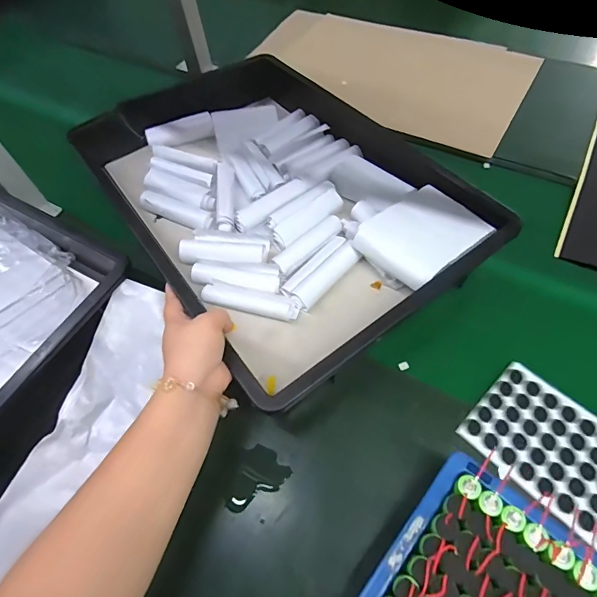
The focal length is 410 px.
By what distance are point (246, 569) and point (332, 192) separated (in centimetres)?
46.4

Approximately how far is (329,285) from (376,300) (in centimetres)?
6.3

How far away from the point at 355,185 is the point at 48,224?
1.500ft

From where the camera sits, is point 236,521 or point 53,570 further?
point 236,521

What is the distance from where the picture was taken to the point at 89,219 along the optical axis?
1.364 m

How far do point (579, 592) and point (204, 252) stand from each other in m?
0.494

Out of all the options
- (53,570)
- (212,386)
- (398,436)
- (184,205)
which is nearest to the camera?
(53,570)

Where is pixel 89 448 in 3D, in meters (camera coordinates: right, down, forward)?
(-0.234, 0.168, 0.456)

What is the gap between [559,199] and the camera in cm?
59.9

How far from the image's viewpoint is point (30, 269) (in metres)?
0.540

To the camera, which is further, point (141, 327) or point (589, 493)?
point (141, 327)

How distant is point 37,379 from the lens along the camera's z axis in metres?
0.439

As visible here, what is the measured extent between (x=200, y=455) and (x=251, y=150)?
1.557 ft

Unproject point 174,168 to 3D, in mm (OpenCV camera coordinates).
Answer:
(-201, -210, 662)

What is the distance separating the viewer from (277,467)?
16.80 inches

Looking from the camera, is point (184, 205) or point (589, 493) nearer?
point (589, 493)

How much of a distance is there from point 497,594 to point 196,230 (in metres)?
0.513

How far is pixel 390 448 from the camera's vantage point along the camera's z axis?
471mm

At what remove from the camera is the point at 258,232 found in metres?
0.584

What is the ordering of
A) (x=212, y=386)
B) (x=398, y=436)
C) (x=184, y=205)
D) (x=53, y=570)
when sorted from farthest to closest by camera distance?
(x=184, y=205)
(x=398, y=436)
(x=212, y=386)
(x=53, y=570)

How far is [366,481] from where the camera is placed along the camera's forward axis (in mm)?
452

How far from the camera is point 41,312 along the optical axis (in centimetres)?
51.7

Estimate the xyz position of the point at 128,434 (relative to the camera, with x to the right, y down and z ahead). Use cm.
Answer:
(-14.6, 11.7, 35.2)
